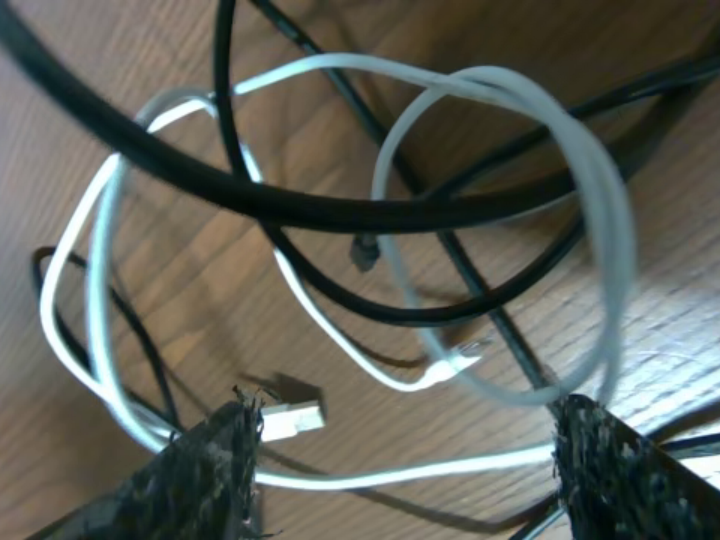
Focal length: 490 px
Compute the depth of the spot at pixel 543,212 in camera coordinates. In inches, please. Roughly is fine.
Depth: 6 in.
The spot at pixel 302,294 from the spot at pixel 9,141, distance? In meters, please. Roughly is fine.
That's roughly 0.22 m.
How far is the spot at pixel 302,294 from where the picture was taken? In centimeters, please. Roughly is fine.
The spot at pixel 302,294 sits about 20 cm away.
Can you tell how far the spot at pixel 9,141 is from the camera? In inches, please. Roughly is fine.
Estimated at 11 in.
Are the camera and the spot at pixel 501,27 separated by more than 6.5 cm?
yes
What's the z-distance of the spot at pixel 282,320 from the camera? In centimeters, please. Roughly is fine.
Looks like 21 cm.
